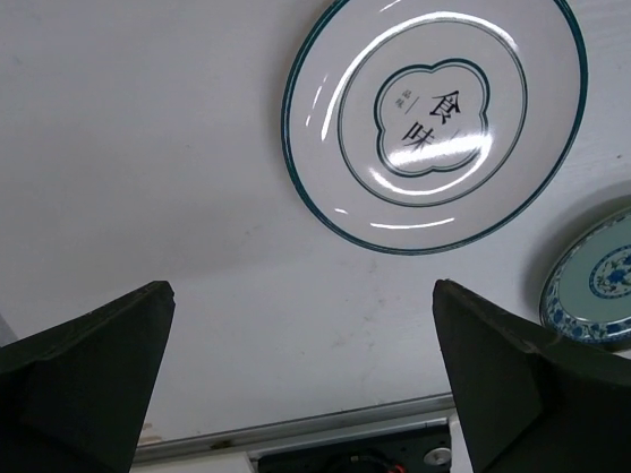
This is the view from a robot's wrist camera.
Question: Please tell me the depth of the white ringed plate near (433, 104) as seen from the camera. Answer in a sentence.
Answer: Relative to the camera, the white ringed plate near (433, 104) sits at a depth of 265 millimeters.

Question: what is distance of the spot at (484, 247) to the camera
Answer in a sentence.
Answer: Along the camera's viewing axis, the spot at (484, 247) is 329 millimeters out.

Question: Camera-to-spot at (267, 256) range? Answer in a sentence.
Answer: Measured from the camera, the spot at (267, 256) is 318 millimeters away.

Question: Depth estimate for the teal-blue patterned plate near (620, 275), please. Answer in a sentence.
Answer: The scene depth at the teal-blue patterned plate near (620, 275) is 348 millimeters.

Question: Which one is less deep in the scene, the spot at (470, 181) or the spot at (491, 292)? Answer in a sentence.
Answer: Looking at the spot at (470, 181) and the spot at (491, 292), the camera sits closer to the spot at (470, 181).

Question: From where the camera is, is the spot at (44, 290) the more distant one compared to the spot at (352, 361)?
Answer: no

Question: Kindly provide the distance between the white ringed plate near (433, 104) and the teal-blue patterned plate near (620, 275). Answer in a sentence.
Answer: Measured point to point, the white ringed plate near (433, 104) and the teal-blue patterned plate near (620, 275) are 220 millimeters apart.

